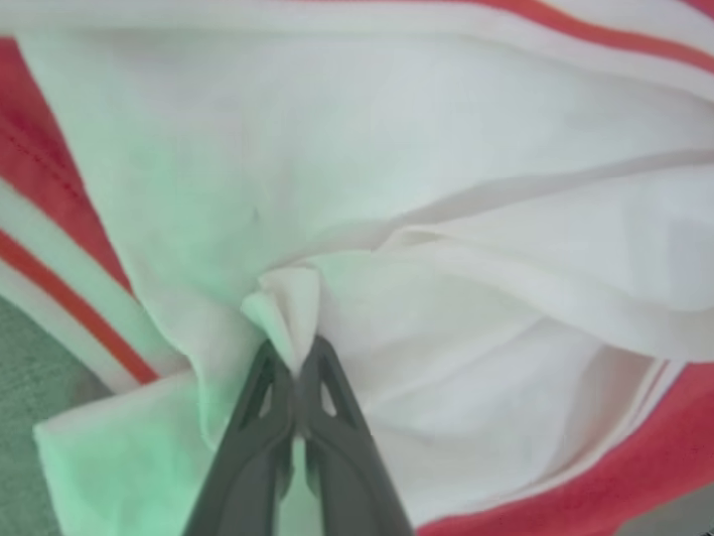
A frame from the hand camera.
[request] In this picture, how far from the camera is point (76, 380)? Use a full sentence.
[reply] The z-distance from the camera to point (76, 380) is 0.090 metres.
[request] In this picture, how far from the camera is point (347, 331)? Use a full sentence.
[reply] The z-distance from the camera to point (347, 331) is 0.101 metres.
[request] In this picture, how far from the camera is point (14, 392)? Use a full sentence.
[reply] The z-distance from the camera to point (14, 392) is 0.089 metres.
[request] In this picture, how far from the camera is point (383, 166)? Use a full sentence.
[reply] The z-distance from the camera to point (383, 166) is 0.097 metres.
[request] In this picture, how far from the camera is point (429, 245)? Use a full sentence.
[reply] The z-distance from the camera to point (429, 245) is 0.103 metres.
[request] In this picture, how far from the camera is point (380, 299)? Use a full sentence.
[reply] The z-distance from the camera to point (380, 299) is 0.102 metres.
